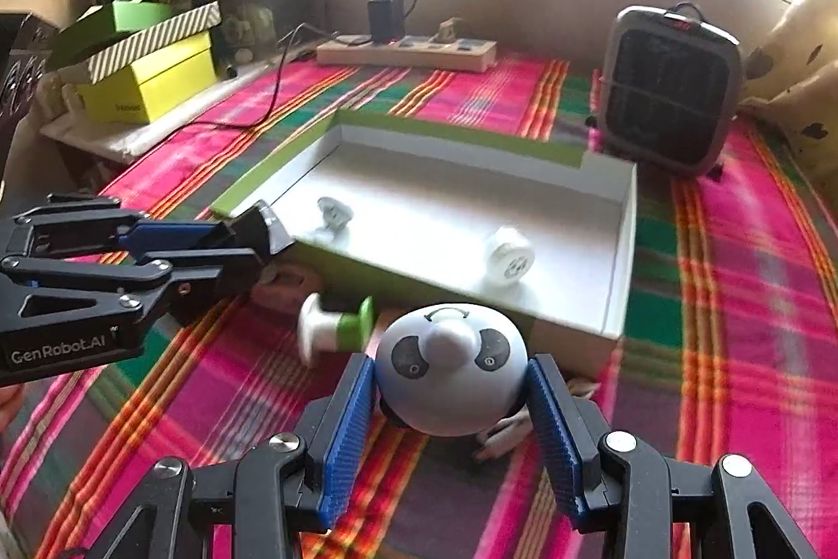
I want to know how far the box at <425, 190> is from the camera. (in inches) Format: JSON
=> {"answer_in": 11.2}
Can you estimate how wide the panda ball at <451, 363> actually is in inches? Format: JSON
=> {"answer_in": 1.7}
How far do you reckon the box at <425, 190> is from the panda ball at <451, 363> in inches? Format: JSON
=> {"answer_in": 7.6}
